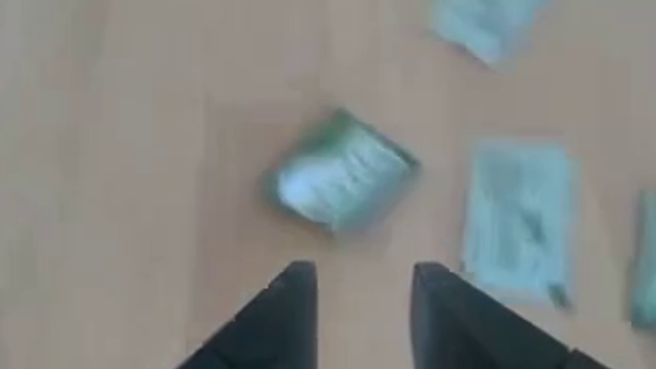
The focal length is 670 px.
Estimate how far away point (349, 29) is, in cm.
27.7
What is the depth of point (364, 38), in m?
0.27
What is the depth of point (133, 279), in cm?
21.7
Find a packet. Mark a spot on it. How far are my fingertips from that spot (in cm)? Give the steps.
Where the fingertips would meet: at (363, 313), depth ≈ 10.9 cm
Packet: at (343, 165), depth ≈ 23.6 cm
Forward = object depth - fingertip depth = 23.6 - 10.9 = 12.7 cm
Right of the fingertips ≈ 0.5 cm
Down from the fingertips ≈ -3.0 cm
Distance = √(forward² + right² + down²) = √(12.7² + 0.5² + (-3.0)²) = 13.1 cm
